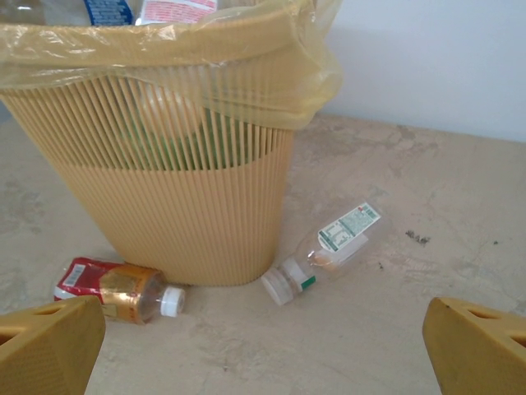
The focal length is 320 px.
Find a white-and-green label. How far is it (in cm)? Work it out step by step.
Position in the image: (337, 234)
Opposite edges: (342, 217), (355, 237)
Apparent size = √((355 − 342)² + (237 − 217)²) = 24 px
True size ≈ 2.7 cm
Distance = focal length × true size ÷ apparent size = 320 × 2.7 ÷ 24 = 36.0 cm
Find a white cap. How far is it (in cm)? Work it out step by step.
Position in the image: (173, 300)
Opposite edges: (168, 316), (175, 288)
Apparent size = √((175 − 168)² + (316 − 288)²) = 29 px
True size ≈ 2.9 cm
Distance = focal length × true size ÷ apparent size = 320 × 2.9 ÷ 29 = 32.0 cm
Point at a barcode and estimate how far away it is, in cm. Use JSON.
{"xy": [71, 279], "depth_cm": 33.3}
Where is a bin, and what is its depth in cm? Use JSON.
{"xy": [165, 123], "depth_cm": 21.5}
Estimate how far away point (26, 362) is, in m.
0.066
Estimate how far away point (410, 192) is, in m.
0.494
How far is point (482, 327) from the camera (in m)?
0.071
